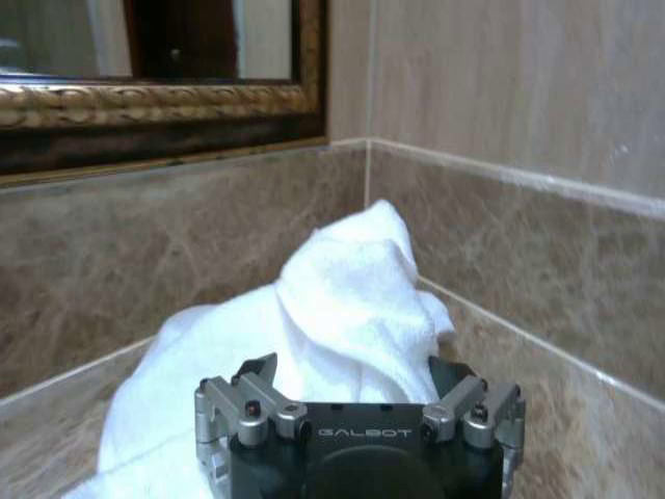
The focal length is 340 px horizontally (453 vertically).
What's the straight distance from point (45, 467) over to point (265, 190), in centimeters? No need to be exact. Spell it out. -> twenty-three centimetres
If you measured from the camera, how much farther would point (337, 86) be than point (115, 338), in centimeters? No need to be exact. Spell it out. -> thirteen centimetres
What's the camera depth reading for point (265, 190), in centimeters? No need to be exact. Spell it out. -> thirty-six centimetres
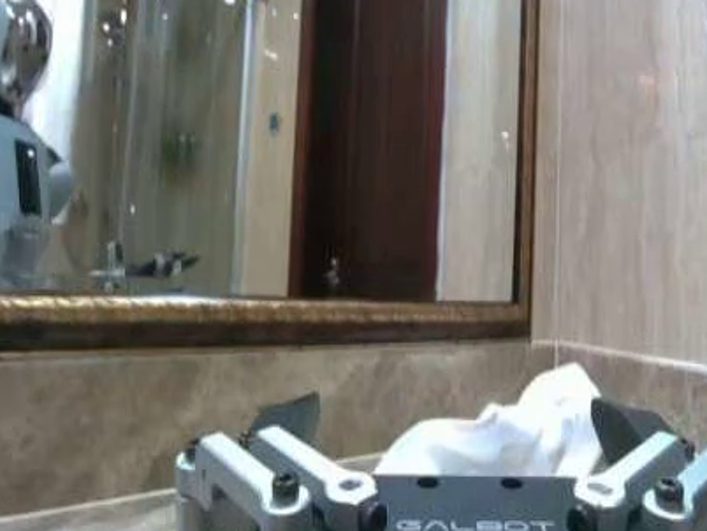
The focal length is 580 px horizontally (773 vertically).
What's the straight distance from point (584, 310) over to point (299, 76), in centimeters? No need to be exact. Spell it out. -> one hundred twenty-five centimetres
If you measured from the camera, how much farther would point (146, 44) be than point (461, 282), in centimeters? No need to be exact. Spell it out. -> one hundred two centimetres
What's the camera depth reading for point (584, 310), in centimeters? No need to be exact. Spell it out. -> one hundred three centimetres
